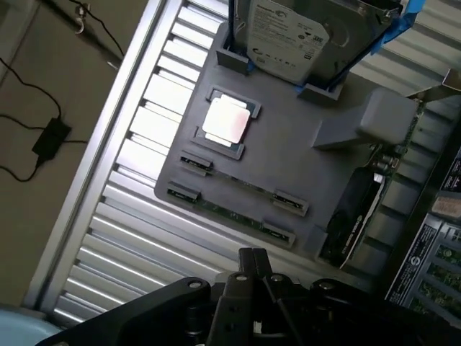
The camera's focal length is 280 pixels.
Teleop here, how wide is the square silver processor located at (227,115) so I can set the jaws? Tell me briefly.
Measured across, the square silver processor located at (227,115) comes to 4.2 centimeters.

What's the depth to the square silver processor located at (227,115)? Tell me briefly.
The square silver processor located at (227,115) is at a depth of 29.9 centimeters.

